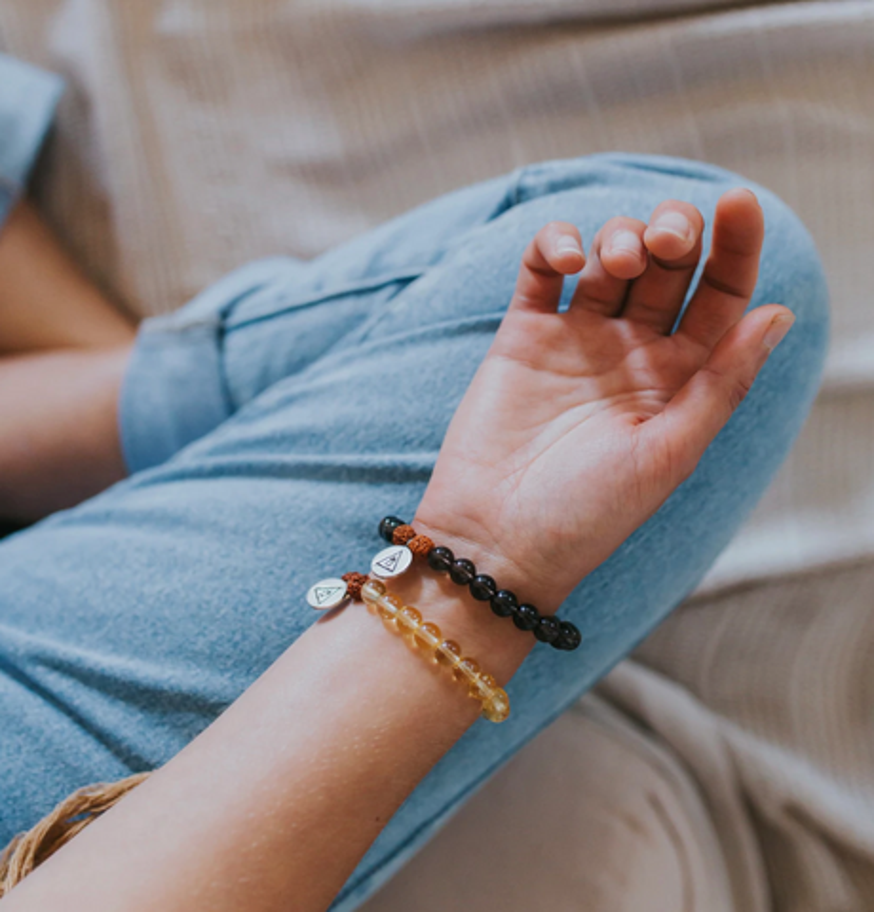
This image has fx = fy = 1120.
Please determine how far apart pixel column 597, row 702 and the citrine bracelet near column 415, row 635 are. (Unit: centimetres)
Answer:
I get 18.4 cm.
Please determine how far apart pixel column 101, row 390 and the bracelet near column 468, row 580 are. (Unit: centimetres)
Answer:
I get 20.7 cm.
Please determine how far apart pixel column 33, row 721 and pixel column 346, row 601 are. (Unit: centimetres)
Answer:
I get 11.3 cm.
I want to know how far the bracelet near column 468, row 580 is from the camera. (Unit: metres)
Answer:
The camera is 0.349 m from the bracelet near column 468, row 580.
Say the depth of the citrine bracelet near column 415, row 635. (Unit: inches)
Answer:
It's 13.8 in away.
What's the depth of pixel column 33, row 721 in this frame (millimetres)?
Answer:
I'd say 374 mm.
